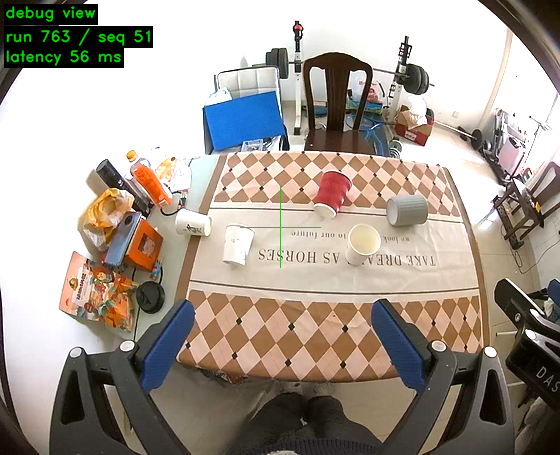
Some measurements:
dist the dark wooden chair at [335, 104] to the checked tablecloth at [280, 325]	127.2 centimetres.
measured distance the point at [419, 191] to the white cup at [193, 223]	71.3 centimetres.
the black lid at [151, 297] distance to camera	48.8 centimetres.
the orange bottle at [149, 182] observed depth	54.3 centimetres.
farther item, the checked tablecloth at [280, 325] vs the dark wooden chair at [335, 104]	The dark wooden chair.
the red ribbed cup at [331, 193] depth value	54.1 centimetres.
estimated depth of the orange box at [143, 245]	50.4 centimetres.
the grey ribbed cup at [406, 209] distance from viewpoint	49.3 centimetres.
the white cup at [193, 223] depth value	54.5 centimetres.
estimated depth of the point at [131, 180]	56.2 centimetres.
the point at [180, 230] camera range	55.0 centimetres.
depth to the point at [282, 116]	121.1 centimetres.
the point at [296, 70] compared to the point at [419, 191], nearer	The point at [419, 191].
